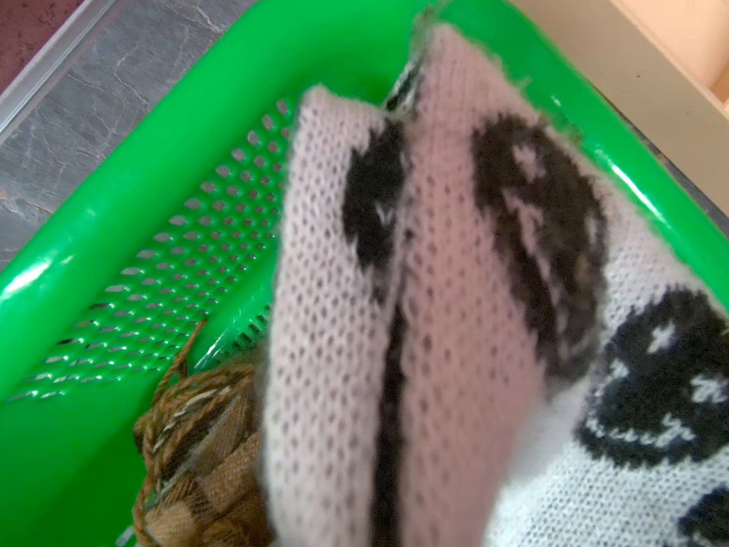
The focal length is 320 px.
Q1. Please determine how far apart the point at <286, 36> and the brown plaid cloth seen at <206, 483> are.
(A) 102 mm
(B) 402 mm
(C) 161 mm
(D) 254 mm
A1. C

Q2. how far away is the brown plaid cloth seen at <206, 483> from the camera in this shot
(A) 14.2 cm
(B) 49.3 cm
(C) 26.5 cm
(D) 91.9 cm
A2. A

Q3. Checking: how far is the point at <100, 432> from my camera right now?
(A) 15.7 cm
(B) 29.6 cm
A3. A

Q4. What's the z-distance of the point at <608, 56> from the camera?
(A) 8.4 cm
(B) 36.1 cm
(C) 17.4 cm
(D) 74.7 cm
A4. C

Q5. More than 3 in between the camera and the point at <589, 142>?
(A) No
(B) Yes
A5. B

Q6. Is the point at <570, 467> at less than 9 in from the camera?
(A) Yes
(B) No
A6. A

